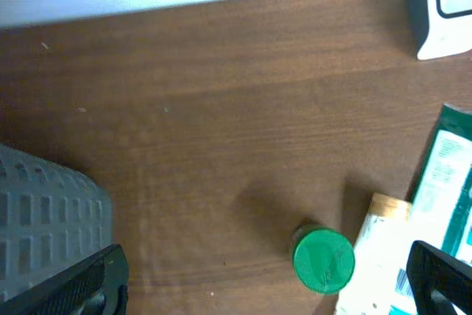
> What's the minimum gripper opening that fits around the round green-lidded container at pixel 323,261?
(a) 3.3 cm
(b) 6.7 cm
(c) 13.6 cm
(b)
> What's the camera's distance to the round green-lidded container at pixel 323,261?
(a) 30.0 cm
(b) 15.5 cm
(a)
> Distance of the grey basket at pixel 50,205 relative to the round green-lidded container at pixel 323,261?
(a) 271.7 cm
(b) 27.0 cm
(c) 58.3 cm
(d) 125.8 cm
(b)
